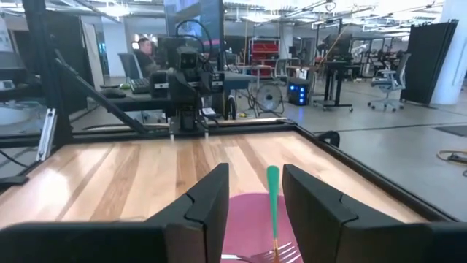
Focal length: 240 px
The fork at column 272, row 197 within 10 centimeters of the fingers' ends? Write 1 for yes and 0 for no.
0
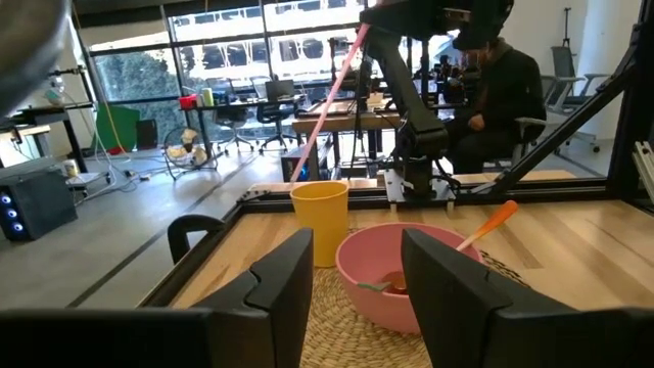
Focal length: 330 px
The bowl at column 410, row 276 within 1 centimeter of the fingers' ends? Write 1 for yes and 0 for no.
0
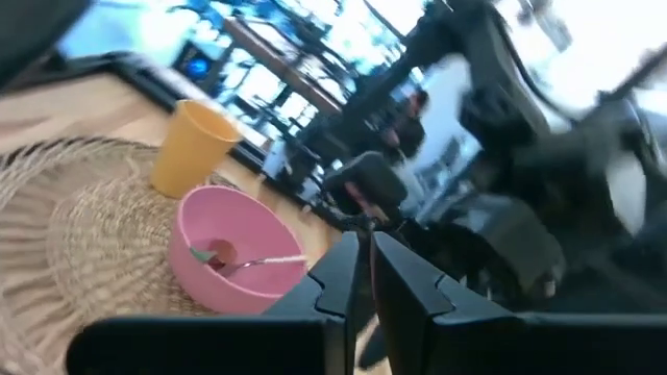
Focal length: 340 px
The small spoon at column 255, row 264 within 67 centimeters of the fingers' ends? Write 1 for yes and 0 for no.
1
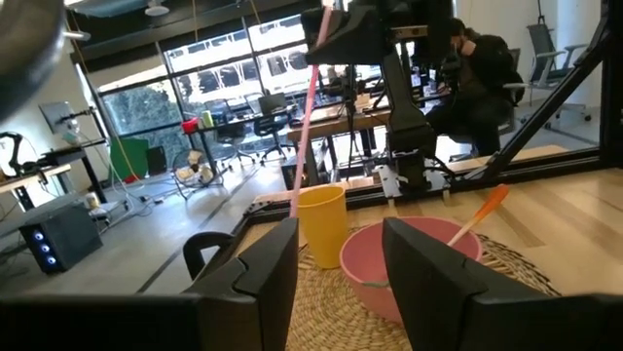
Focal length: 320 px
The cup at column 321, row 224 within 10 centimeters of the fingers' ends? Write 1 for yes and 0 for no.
0
